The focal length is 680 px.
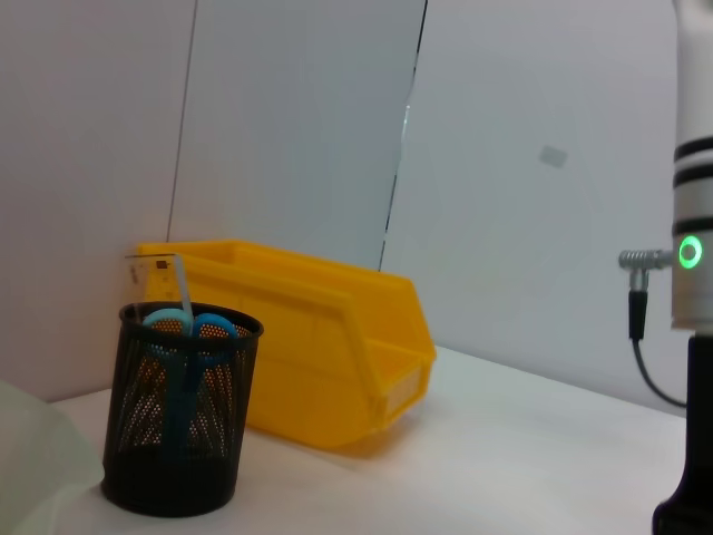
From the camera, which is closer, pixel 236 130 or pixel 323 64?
pixel 236 130

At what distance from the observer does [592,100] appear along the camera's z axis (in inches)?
31.58

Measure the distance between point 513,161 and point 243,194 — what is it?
36.7 centimetres

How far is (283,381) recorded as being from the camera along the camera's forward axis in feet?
1.633

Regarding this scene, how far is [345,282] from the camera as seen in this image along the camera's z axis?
604 millimetres

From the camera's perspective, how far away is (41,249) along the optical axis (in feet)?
1.555

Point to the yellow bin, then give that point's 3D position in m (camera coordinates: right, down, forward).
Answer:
(323,346), at (-0.018, 0.054, 0.479)

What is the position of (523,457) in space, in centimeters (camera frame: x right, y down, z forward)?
(14.2, 15.3, 55.8)

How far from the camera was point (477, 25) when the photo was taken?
854mm

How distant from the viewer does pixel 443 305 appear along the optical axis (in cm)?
89.9

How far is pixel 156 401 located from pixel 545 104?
2.066 feet

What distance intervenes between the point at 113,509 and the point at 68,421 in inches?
2.36

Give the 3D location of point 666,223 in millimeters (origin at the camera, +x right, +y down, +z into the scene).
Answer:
(361, -53, 779)

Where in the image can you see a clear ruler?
(169, 279)

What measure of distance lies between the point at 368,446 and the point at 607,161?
47.8cm

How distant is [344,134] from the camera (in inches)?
30.93

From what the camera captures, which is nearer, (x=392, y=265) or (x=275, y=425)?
(x=275, y=425)

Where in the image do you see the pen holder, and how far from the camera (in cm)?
(178, 412), 37.2 cm

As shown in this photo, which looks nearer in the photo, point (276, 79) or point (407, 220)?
point (276, 79)

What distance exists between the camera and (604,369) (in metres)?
0.818
